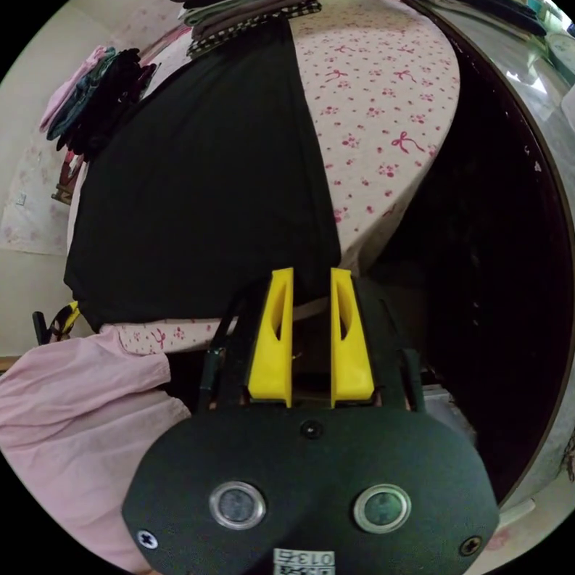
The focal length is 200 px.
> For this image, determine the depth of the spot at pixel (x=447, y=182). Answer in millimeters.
It's 656 mm away.
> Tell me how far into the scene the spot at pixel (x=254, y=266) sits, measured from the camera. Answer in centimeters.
It's about 21.1 cm away.
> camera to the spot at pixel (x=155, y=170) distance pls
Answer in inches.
11.0 in or so.
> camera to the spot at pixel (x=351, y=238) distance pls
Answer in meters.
That's 0.177 m.
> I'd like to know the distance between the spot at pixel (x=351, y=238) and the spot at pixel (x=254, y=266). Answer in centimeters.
Estimated: 10.3 cm.
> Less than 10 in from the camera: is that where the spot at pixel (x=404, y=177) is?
Yes.
